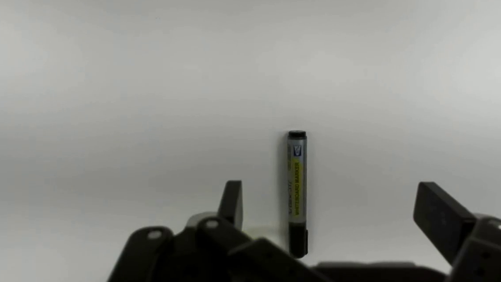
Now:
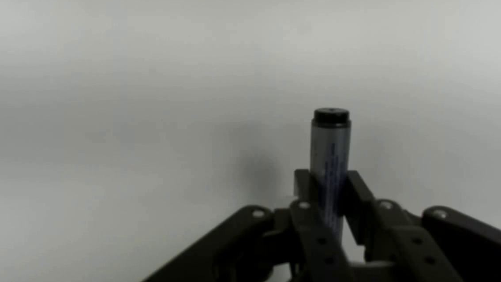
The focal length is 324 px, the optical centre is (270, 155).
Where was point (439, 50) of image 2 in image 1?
[392, 73]
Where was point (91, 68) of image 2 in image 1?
[166, 73]
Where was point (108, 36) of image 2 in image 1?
[179, 53]
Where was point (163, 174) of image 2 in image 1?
[208, 145]
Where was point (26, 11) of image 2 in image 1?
[127, 35]
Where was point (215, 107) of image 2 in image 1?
[245, 103]
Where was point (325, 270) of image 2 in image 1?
on the gripper
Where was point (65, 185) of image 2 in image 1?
[143, 149]
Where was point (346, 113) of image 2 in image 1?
moved
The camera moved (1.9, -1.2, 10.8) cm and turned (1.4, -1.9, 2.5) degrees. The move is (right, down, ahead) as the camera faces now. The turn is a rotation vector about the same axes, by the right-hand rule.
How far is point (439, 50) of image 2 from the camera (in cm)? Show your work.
In image 1: (392, 73)
Lens distortion: small
Without the rotation = (392, 73) rotated by (-1.4, 1.9, -2.5) degrees = (400, 75)
Shift in x = 400 - 439 = -39 px
Pixels from centre = 400 - 270 = 130 px
Depth = (focal length * move right - pixels from centre * move ahead) / shift = (324 * 1.9 - 130 * 10.8) / (-39) = (615.6 - 1404) / (-39) = -788.4 / (-39) = 20.2 cm
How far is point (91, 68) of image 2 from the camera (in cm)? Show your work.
In image 1: (166, 73)
Lens distortion: small
Without the rotation = (166, 73) rotated by (-1.4, 1.9, -2.5) degrees = (175, 86)
Shift in x = 175 - 91 = 84 px
Pixels from centre = 175 - 270 = -95 px
Depth = (focal length * move right - pixels from centre * move ahead) / shift = (324 * 1.9 - (-95) * 10.8) / 84 = (615.6 - (-1026)) / 84 = 1641.6 / 84 = 19.5 cm
